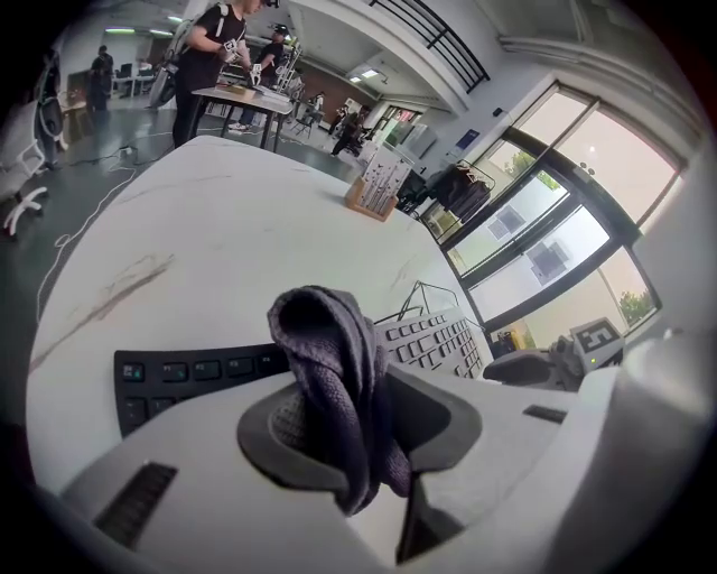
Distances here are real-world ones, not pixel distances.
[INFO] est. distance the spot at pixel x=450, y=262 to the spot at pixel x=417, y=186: 160.9 centimeters
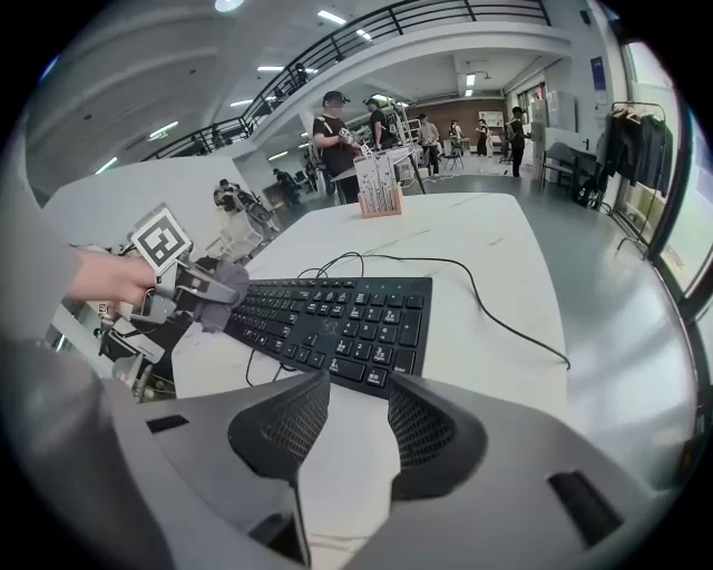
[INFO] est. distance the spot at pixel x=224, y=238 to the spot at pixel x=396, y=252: 350.0 centimeters
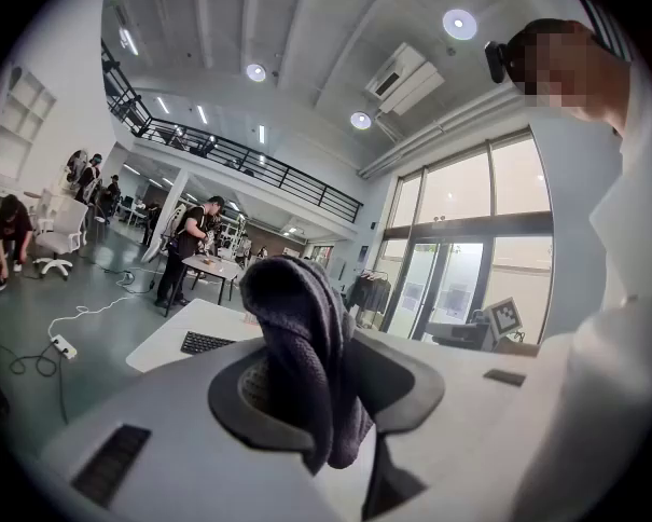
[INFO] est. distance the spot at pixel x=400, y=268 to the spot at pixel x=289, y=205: 317.8 centimeters
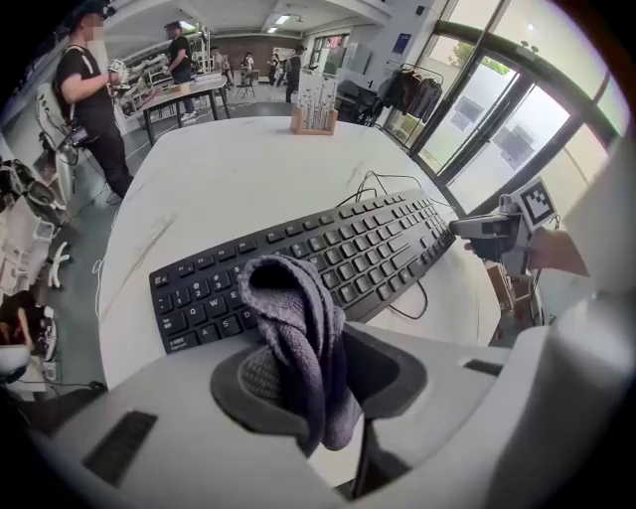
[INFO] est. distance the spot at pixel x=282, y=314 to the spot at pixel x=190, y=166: 28.9 centimeters
